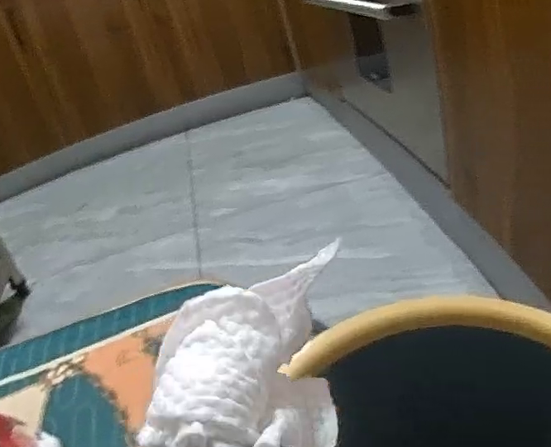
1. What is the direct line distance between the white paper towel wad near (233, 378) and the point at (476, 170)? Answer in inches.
24.9
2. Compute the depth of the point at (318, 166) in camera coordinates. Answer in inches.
48.8
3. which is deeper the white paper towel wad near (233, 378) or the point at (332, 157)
point at (332, 157)
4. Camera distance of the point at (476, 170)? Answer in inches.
26.2
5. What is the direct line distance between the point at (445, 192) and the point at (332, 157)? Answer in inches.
19.2
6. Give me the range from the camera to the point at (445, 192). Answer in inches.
32.0
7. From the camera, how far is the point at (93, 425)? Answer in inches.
13.8
